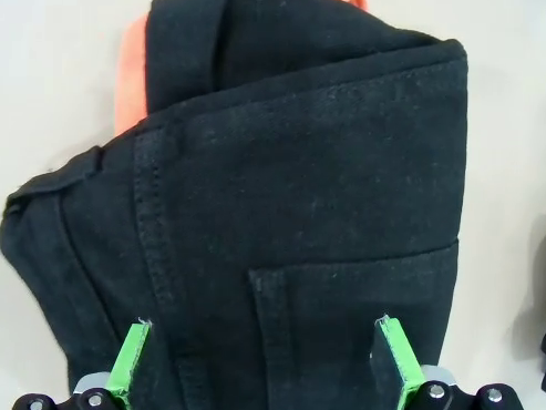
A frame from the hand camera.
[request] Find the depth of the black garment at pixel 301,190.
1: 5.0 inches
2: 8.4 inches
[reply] 1: 5.0 inches
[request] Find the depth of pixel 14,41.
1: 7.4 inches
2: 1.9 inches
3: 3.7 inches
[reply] 1: 7.4 inches
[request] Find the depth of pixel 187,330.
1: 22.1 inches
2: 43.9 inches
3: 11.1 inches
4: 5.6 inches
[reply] 4: 5.6 inches
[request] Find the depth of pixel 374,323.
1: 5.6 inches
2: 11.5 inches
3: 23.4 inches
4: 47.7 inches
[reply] 1: 5.6 inches
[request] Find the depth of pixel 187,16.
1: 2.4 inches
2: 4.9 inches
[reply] 2: 4.9 inches
